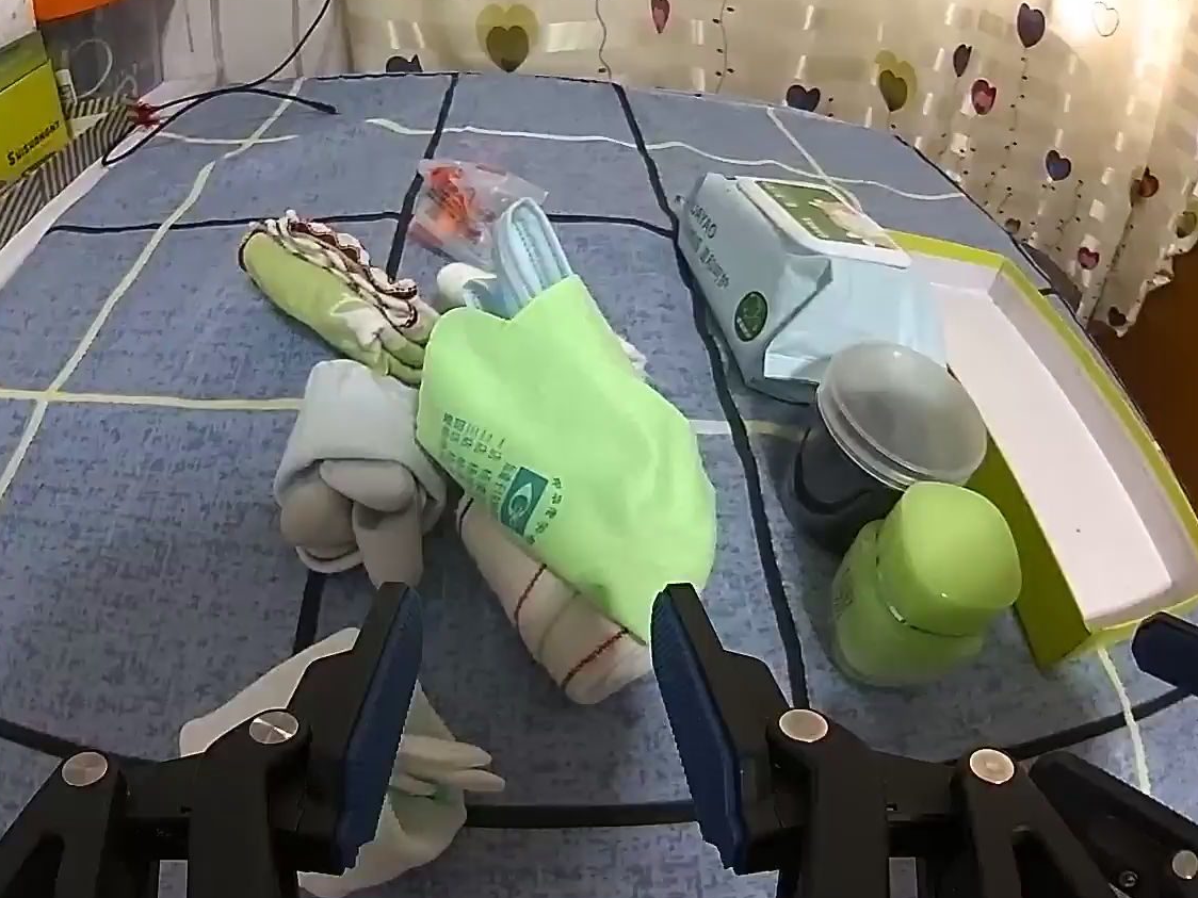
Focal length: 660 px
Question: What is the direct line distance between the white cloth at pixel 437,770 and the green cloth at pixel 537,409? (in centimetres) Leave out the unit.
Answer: 10.0

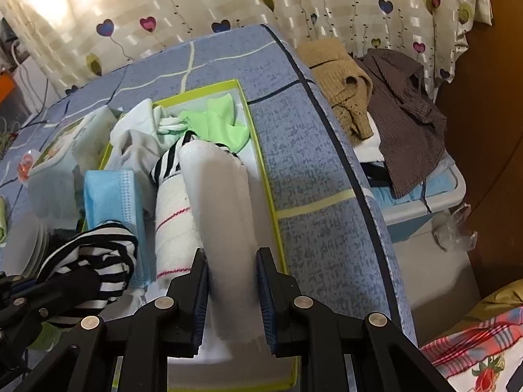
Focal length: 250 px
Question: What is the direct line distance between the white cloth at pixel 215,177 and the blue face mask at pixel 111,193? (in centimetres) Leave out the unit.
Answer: 7.4

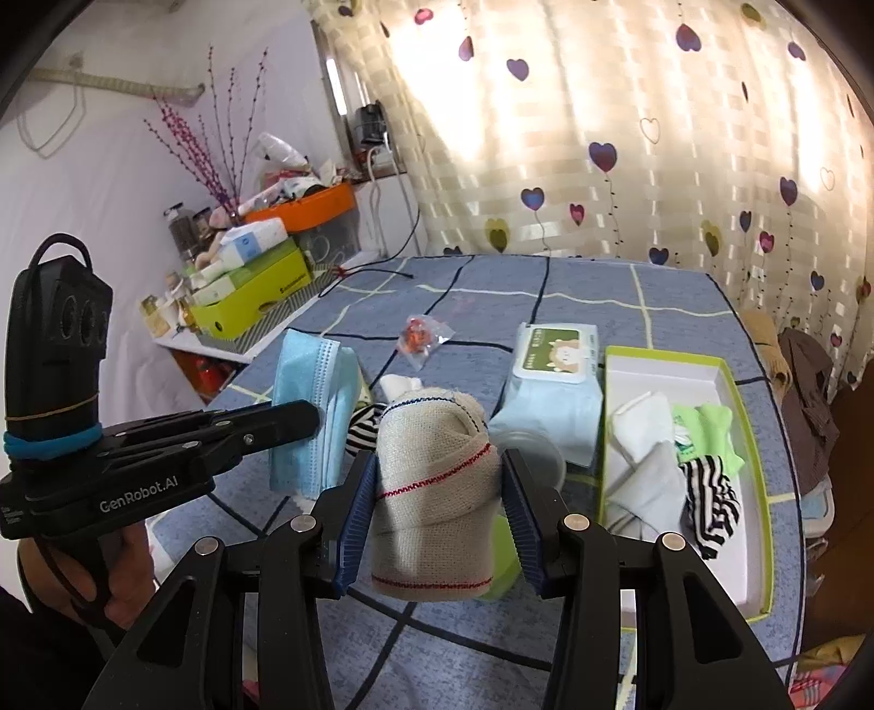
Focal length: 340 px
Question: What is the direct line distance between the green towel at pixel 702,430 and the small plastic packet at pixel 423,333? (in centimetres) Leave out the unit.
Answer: 34.8

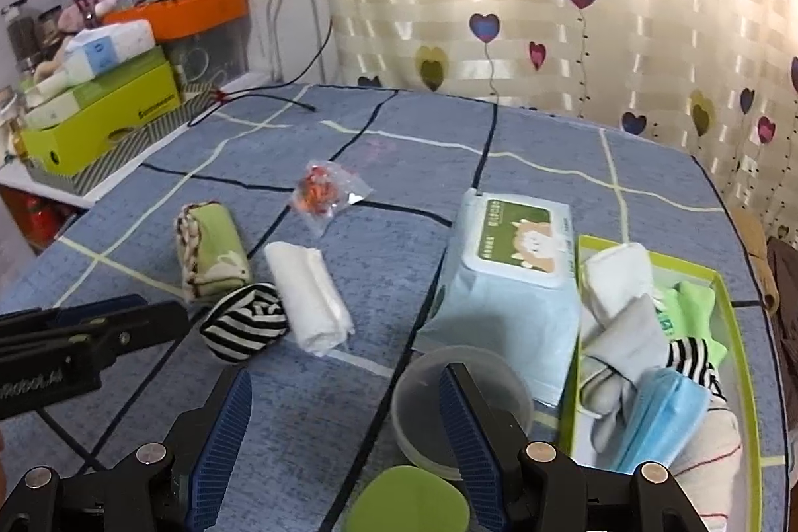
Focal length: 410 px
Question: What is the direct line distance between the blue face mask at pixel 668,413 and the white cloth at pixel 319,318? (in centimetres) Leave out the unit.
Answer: 21.7

